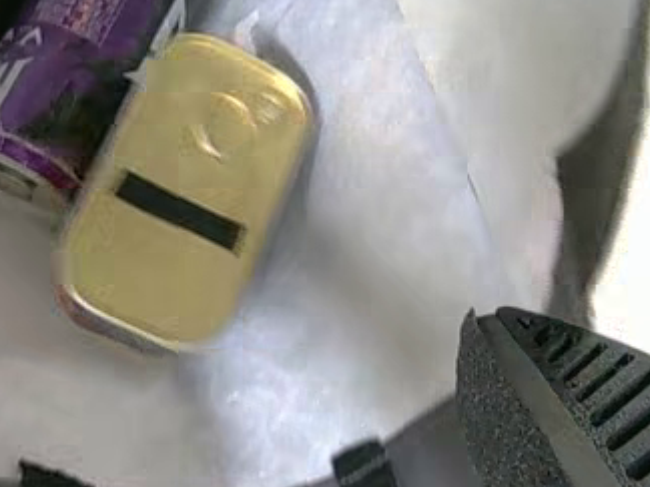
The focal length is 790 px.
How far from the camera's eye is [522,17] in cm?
33.0

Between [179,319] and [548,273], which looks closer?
[179,319]

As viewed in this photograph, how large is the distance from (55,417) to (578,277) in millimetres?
190

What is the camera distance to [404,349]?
0.903 feet

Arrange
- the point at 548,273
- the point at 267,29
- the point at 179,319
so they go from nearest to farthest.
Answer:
the point at 179,319 < the point at 548,273 < the point at 267,29

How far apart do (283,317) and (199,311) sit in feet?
0.133

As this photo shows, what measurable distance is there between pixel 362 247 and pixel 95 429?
0.377 ft

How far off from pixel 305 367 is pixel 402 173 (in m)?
0.083

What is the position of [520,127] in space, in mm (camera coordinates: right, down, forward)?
(73, -44, 310)

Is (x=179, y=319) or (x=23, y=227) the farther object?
(x=23, y=227)

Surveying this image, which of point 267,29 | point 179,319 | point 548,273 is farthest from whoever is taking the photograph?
point 267,29

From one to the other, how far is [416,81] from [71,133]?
5.35 inches

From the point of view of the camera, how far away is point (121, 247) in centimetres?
24.6

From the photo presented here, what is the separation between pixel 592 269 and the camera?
11.33 inches

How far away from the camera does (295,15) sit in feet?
1.081

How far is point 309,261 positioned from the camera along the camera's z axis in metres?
0.288

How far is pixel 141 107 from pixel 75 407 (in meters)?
0.107

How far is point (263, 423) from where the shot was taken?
0.872 ft

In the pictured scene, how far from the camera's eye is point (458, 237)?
29.2 cm

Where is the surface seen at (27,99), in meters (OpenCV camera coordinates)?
(-0.099, -0.048, 0.257)

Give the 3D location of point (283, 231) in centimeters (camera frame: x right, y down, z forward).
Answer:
(-1.6, -0.4, 29.3)

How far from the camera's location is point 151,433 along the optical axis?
0.265 m
